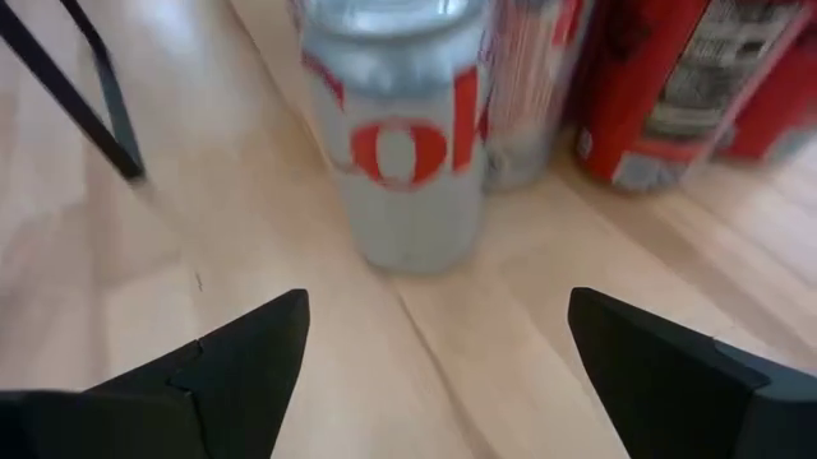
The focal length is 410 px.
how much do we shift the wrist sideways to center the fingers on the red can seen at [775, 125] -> right by 17.2 cm
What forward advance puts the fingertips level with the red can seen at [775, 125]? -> 11.2 cm
